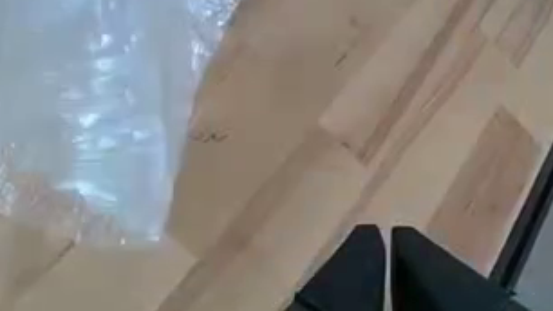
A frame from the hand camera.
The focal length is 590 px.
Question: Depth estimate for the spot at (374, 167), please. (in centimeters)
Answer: 32.9 cm

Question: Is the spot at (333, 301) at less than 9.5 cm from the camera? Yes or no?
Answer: yes

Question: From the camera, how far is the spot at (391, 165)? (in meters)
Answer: 0.335 m

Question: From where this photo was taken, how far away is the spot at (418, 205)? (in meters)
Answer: 0.334 m

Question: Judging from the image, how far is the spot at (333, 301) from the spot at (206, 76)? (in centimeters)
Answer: 24.2 cm

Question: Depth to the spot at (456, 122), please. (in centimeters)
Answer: 36.6 cm

